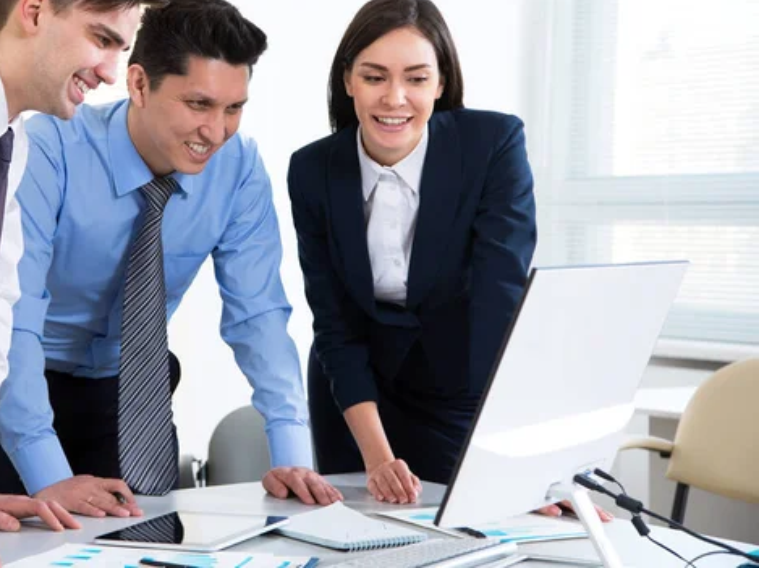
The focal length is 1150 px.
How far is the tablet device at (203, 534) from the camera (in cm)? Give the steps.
Endpoints: (94, 541), (288, 518)
Real size ≈ 28.1 cm
Size in pixels = √((288 - 94)² + (541 - 518)²) = 195 px
Distance from the camera = focal length · real size / size in pixels = 1150 · 28.1 / 195 = 165.7 cm
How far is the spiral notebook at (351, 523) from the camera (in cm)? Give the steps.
Endpoints: (275, 530), (427, 536)
Real size ≈ 22.0 cm
Size in pixels = √((427 - 275)² + (536 - 530)²) = 152 px
Distance from the camera = focal length · real size / size in pixels = 1150 · 22.0 / 152 = 166.4 cm
